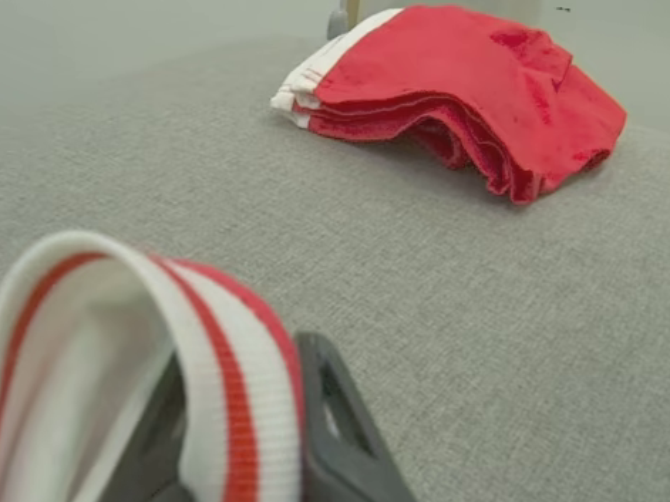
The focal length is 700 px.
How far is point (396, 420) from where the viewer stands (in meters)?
0.22

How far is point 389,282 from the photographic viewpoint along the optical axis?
283 mm

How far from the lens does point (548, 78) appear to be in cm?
42.2

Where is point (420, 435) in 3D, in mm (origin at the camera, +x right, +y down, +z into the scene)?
(26, 58, 218)

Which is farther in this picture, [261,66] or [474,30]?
[261,66]

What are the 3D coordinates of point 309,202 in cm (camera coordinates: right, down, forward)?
(-1.2, -2.2, 32.8)

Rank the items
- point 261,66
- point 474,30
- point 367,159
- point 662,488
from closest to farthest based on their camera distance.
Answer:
point 662,488
point 367,159
point 474,30
point 261,66

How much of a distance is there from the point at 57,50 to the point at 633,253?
2.035 ft

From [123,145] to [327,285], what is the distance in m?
0.16

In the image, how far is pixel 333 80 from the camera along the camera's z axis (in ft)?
1.30

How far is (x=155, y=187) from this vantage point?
32.4 cm

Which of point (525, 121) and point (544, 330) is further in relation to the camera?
point (525, 121)

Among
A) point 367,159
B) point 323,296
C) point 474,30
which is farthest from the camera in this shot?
point 474,30

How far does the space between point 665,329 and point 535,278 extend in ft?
0.17

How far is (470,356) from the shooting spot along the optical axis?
10.02 inches

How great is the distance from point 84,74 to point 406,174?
1.756ft

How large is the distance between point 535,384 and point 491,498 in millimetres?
58

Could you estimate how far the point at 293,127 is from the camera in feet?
1.33

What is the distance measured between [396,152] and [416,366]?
171 millimetres

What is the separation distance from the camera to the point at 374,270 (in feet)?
0.94

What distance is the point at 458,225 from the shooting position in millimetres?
332

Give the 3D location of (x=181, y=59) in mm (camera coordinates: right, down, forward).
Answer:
(-113, -141, 516)
